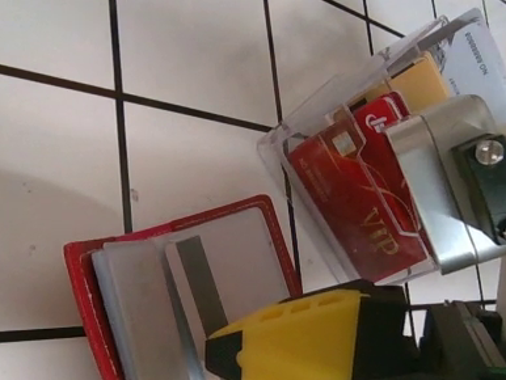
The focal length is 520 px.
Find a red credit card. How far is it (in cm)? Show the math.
Location: (348, 169)
Opposite edges: (338, 113), (405, 268)
Apparent size = sqrt((405 - 338)^2 + (268 - 113)^2) = 169 px
True size: about 9.0 cm
Depth = focal length * true size / apparent size = 520 * 9.0 / 169 = 27.7 cm
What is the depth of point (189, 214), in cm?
23.5
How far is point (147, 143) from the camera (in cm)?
22.9
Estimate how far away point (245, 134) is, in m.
0.267
